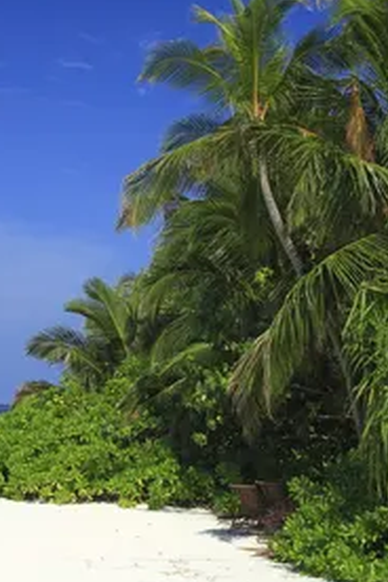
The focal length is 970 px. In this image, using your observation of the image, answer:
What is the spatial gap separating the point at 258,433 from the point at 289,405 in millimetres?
531

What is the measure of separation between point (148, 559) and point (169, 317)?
348 inches

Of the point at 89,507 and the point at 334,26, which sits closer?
the point at 334,26

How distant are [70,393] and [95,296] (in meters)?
7.26

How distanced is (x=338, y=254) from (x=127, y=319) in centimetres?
1440

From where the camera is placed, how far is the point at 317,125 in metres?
10.7

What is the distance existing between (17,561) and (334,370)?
4.37 meters

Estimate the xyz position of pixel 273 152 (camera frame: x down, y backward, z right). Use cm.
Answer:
(-143, -1006, 82)

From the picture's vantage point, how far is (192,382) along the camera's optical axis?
13.2 meters

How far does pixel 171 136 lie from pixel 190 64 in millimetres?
1411

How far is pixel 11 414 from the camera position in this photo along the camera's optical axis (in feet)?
53.5

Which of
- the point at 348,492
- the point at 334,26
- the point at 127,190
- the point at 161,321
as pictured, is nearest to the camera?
the point at 348,492

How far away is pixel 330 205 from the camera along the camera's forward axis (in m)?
9.37

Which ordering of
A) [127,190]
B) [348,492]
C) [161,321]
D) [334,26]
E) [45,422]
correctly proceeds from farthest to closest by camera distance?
[161,321]
[45,422]
[127,190]
[334,26]
[348,492]

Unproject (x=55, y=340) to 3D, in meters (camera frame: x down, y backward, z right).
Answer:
(1.24, -24.93, -3.51)

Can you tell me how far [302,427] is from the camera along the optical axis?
12.6m

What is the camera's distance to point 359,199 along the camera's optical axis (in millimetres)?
9157

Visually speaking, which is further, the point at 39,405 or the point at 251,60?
the point at 39,405

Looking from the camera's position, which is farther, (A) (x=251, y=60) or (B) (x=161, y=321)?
(B) (x=161, y=321)

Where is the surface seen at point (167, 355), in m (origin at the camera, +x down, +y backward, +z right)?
(0.91, -14.20, -0.38)

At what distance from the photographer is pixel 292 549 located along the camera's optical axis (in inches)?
346

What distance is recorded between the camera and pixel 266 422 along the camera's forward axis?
42.0 feet

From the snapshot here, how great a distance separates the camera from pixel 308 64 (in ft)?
38.0
